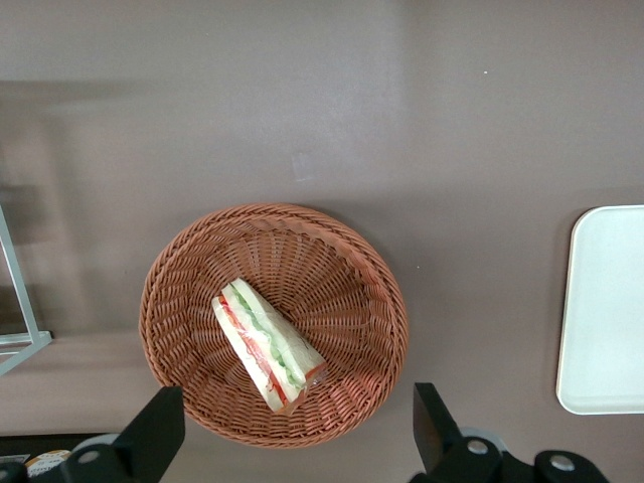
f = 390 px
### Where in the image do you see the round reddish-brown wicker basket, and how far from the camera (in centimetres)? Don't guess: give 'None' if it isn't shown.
x=354, y=264, 42.9cm

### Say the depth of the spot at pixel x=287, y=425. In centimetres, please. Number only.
46.5

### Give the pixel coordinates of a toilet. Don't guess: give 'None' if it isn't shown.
None

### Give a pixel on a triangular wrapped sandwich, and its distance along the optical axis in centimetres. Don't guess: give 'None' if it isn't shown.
x=267, y=345, 38.7cm

